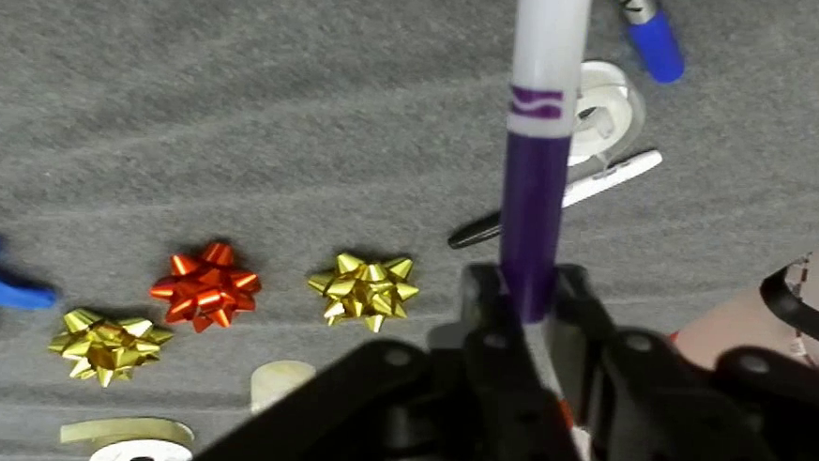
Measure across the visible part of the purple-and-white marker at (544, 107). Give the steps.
Physical span ≈ 1.3 cm
Opposite edges: (511, 103), (575, 112)
Span in the image = √((575 − 511)² + (112 − 103)²) = 65 px
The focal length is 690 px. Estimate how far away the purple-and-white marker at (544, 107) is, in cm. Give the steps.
Depth = focal length × physical span ÷ span in the image = 690 × 1.3 ÷ 65 = 13.8 cm
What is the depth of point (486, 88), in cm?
36.4
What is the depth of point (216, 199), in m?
0.392
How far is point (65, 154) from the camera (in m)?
0.348
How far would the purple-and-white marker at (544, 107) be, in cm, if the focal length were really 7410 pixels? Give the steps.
Depth = focal length × physical span ÷ span in the image = 7410 × 1.3 ÷ 65 = 148.2 cm
